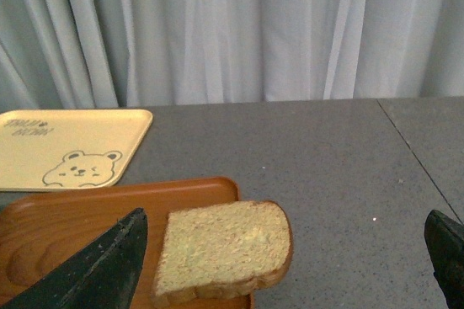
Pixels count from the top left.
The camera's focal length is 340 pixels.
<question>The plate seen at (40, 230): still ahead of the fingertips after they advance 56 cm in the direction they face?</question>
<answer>No.</answer>
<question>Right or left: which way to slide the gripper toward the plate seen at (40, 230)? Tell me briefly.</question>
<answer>With respect to the fingers, the plate seen at (40, 230) is located on the left.</answer>
